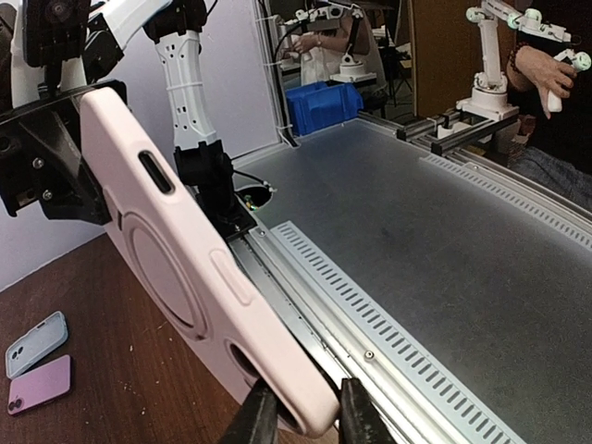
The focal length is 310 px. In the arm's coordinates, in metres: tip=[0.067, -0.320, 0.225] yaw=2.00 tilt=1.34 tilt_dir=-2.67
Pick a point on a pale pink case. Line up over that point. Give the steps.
Pale pink case: pixel (165, 238)
Going straight down, the gripper lands at: (307, 392)
Offset right in the picture ≈ -0.034 m
Offset up in the picture ≈ 0.027 m
Picture right, in the arm's axes = (cos(yaw), sin(yaw)) = (cos(2.00), sin(2.00)) = (-0.416, 0.909)
Picture up, in the arm's axes = (-sin(yaw), cos(yaw)) = (-0.909, -0.416)
Move = offset right * picture right + offset up * picture up = -0.034 * (-0.416, 0.909) + 0.027 * (-0.909, -0.416) = (-0.010, -0.042) m
Target = tip + move = (0.067, -0.320) + (-0.010, -0.042) = (0.057, -0.362) m
Distance to move = sqrt((-0.010)^2 + (-0.042)^2) = 0.043 m
Lined up already (within 0.02 m)? 0.043 >= 0.02, so no
